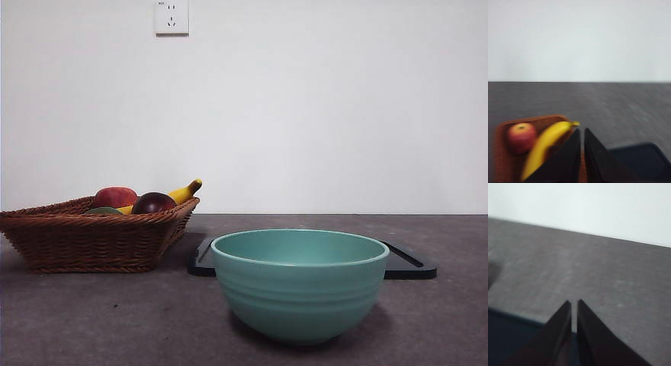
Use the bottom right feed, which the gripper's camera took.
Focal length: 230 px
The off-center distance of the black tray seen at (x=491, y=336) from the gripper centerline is 17.0 centimetres left.
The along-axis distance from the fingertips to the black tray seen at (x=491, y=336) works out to 29.1 centimetres.
